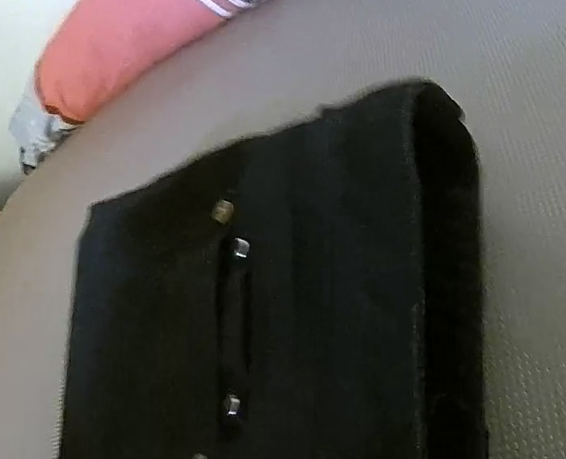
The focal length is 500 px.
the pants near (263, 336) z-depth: 18.0 cm
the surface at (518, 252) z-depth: 18.2 cm
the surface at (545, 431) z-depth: 13.7 cm
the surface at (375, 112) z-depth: 17.6 cm
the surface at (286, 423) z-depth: 15.6 cm
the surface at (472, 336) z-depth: 15.9 cm
